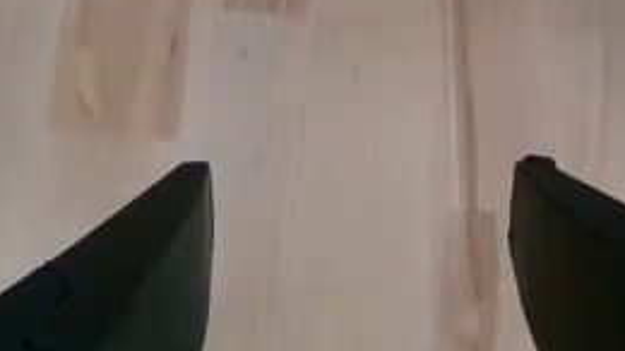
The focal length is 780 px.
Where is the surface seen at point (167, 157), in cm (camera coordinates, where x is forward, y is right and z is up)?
(25.8, -4.8, 0.6)

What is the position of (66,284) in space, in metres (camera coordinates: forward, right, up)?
(0.073, -0.022, -0.010)

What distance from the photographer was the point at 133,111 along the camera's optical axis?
259 mm

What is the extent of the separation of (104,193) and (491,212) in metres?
0.130

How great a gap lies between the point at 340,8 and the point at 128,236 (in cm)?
20.8

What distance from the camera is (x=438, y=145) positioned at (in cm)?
27.6

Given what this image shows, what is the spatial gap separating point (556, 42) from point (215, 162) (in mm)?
135

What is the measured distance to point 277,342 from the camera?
25.4cm

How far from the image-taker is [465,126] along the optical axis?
279mm

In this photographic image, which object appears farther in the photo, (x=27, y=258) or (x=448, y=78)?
(x=448, y=78)

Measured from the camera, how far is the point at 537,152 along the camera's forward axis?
0.925ft

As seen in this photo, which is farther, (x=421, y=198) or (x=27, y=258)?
(x=421, y=198)

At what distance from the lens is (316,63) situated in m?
0.274

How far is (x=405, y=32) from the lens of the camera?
282 mm

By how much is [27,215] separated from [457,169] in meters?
0.143

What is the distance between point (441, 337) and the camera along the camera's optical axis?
26.4 centimetres

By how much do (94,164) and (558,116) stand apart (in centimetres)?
16.4

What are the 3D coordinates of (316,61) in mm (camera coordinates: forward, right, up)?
(274, 1, 40)

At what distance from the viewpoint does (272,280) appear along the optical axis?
0.845ft

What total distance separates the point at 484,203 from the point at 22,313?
0.734 ft
